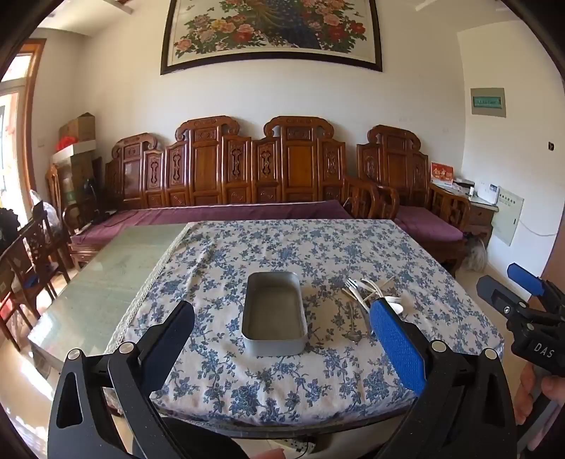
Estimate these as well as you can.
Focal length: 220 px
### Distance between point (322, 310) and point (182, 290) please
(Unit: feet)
~1.2 feet.

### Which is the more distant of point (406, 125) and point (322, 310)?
Point (406, 125).

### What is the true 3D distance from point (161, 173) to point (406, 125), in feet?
~6.9 feet.

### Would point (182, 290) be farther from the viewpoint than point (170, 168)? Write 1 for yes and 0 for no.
0

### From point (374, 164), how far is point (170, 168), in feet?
~5.3 feet.

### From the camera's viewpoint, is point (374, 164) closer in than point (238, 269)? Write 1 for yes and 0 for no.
0

